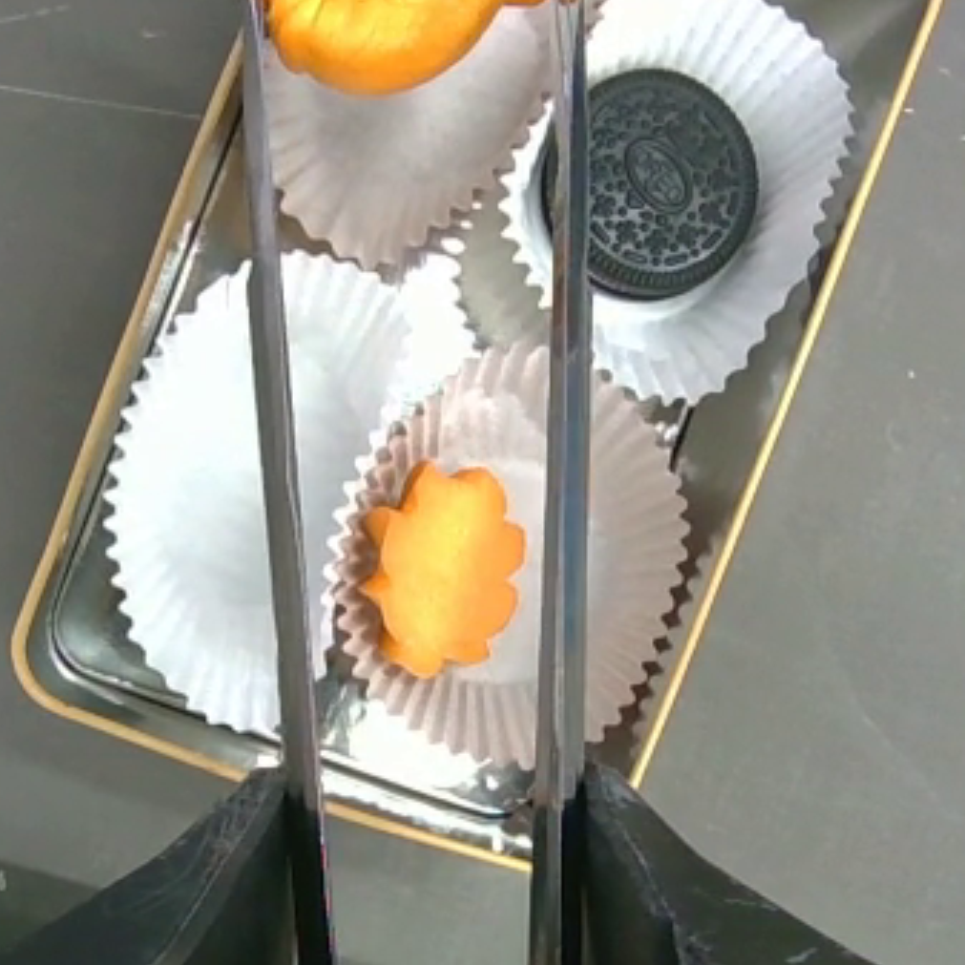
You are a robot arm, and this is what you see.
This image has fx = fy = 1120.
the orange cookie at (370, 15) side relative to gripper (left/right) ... left
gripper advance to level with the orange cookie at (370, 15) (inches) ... 4.2
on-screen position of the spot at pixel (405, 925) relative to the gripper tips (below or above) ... below
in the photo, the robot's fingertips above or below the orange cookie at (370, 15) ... below
